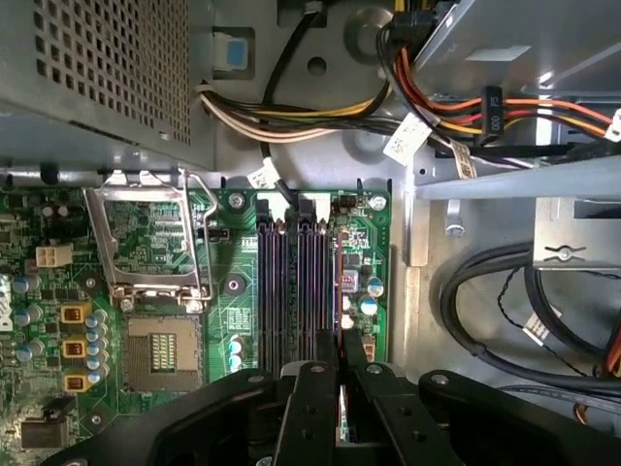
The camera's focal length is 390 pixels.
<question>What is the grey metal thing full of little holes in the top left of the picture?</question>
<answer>It's a metal housing with a perforated vent panel, inside the computer case.</answer>
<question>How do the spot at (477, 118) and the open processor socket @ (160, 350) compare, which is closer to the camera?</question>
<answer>the spot at (477, 118)</answer>
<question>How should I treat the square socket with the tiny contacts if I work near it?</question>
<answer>Don't touch the contacts; they're easily damaged.</answer>
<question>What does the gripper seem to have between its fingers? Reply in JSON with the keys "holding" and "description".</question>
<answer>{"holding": true, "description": "a thin, dark reddish strip seen edge-on"}</answer>
